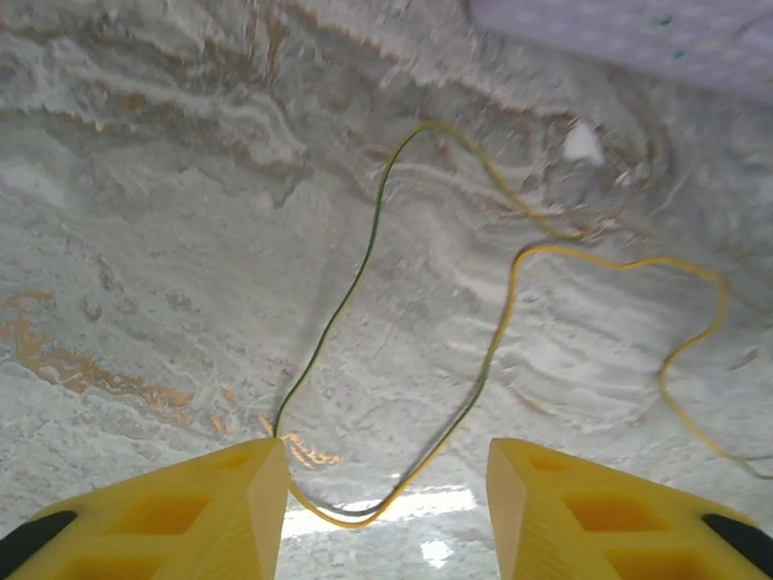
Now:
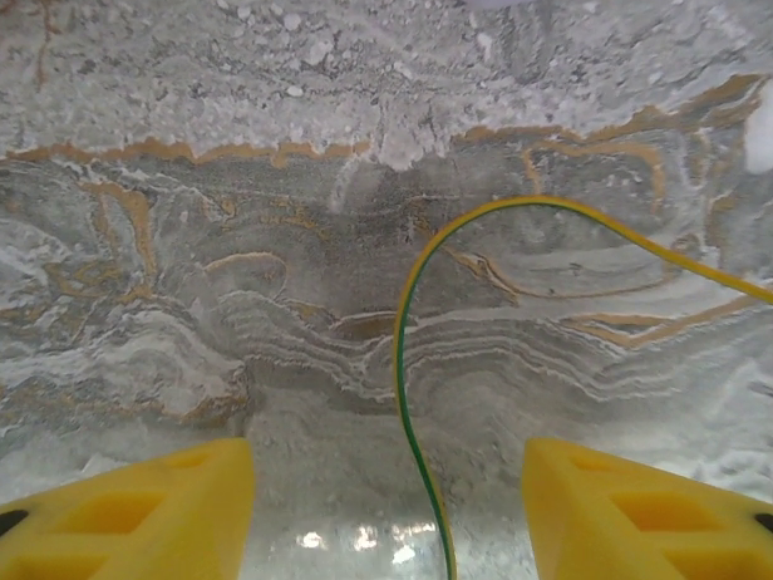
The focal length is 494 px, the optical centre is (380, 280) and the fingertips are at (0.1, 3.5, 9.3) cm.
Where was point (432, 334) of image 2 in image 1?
[411, 174]
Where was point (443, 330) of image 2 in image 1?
[417, 174]
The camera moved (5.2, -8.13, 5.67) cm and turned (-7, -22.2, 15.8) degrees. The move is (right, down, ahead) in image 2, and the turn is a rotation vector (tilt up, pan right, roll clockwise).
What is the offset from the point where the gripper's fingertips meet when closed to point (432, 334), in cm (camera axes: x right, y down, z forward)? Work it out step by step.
In image 1: (411, 174)
Lens distortion: small
Without the rotation = (411, 174) rotated by (7, 22.2, -15.8) degrees = (576, 61)
Parallax in y = 61 - 334 = -273 px
Pixels from centre = 61 - 280 = -219 px
Depth = (focal length × move down - pixels from centre × move ahead) / parallax = (494 × (-8.13) - (-219) × 5.67) / (-273) = (-4016.22 - (-1241.73)) / (-273) = -2774.49 / (-273) = 10.2 cm
Right of the camera = (x - centre x) × depth / focal length = (432 - 380) × 10.2 / 494 = 1.1 cm
Down from the camera = (y - centre y) × depth / focal length = (334 - 280) × 10.2 / 494 = 1.1 cm
Offset = (right, down, depth) - fingertips = (1.1, 1.1, 10.2) - (0.1, 3.5, 9.3) = (1.0, -2.4, 0.9) cm
Would the fingertips close on that exact spot? no
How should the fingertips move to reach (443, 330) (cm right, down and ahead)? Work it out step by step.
In image 1: (417, 174)
Lens distortion: small
Without the rotation = (417, 174) rotated by (7, 22.2, -15.8) degrees = (583, 59)
Parallax in y = 59 - 330 = -271 px
Pixels from centre = 59 - 280 = -221 px
Depth = (focal length × move down - pixels from centre × move ahead) / parallax = (494 × (-8.13) - (-221) × 5.67) / (-271) = (-4016.22 - (-1253.07)) / (-271) = -2763.15 / (-271) = 10.2 cm
Right of the camera = (x - centre x) × depth / focal length = (443 - 380) × 10.2 / 494 = 1.3 cm
Down from the camera = (y - centre y) × depth / focal length = (330 - 280) × 10.2 / 494 = 1.0 cm
Offset = (right, down, depth) - fingertips = (1.3, 1.0, 10.2) - (0.1, 3.5, 9.3) = (1.2, -2.5, 0.9) cm
Would the fingertips close on that exact spot? no
